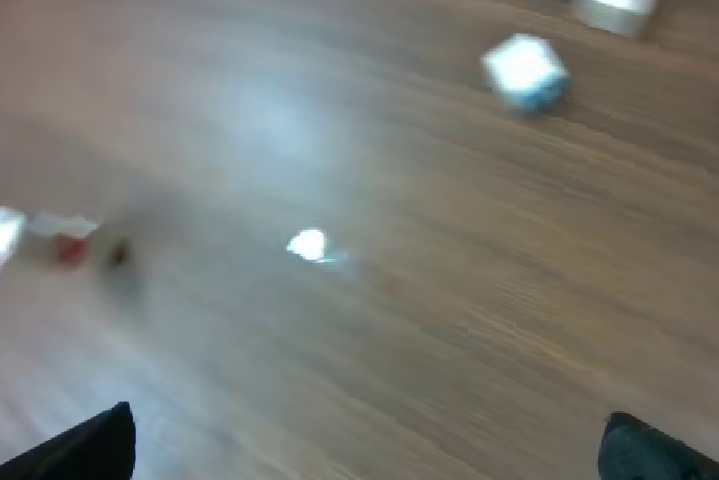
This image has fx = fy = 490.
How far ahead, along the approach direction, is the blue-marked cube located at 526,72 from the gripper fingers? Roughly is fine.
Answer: about 26 cm
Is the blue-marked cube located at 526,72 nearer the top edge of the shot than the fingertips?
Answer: yes
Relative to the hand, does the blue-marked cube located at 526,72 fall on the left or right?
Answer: right
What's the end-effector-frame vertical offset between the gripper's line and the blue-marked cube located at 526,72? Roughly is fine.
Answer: 5 cm up
